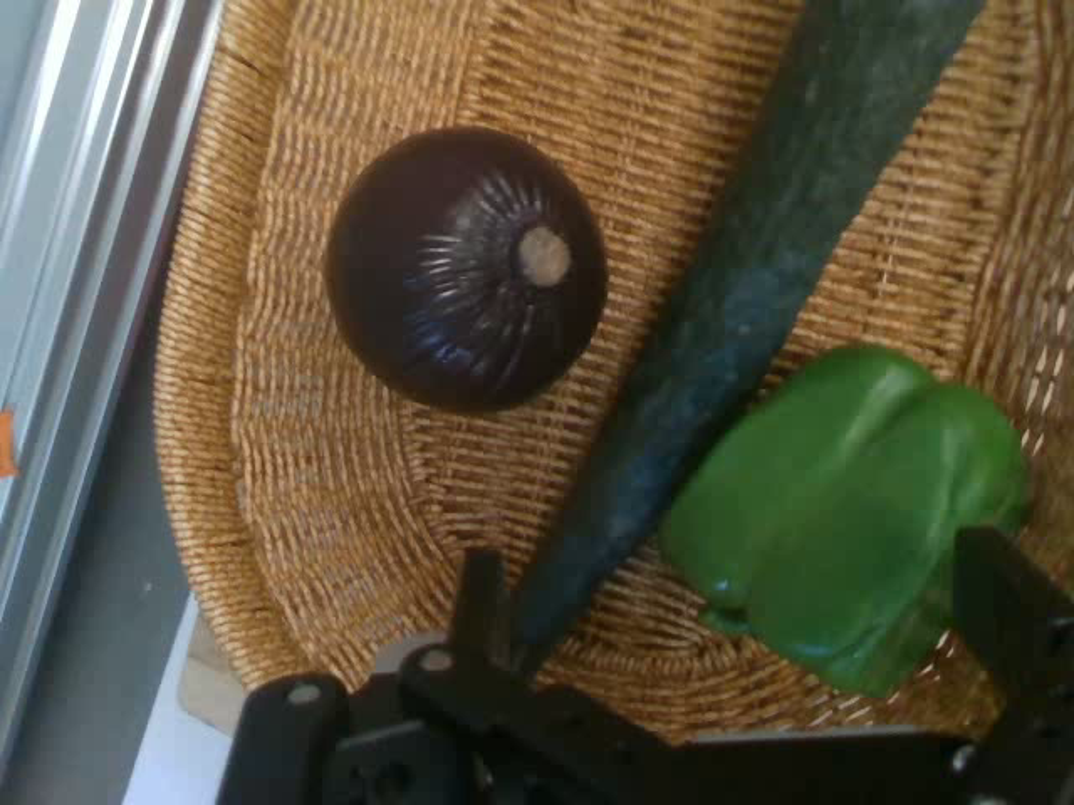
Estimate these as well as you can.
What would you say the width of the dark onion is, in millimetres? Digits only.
80
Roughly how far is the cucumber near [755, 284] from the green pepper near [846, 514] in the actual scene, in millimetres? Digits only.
65
